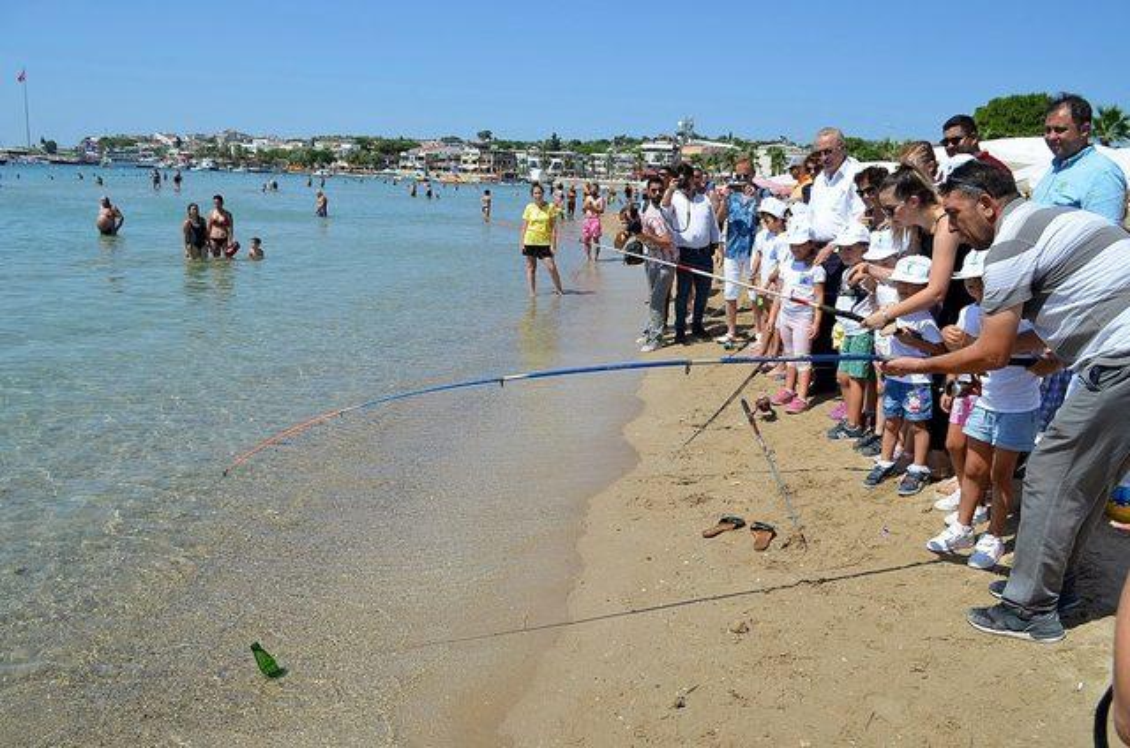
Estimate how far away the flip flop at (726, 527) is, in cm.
507.4
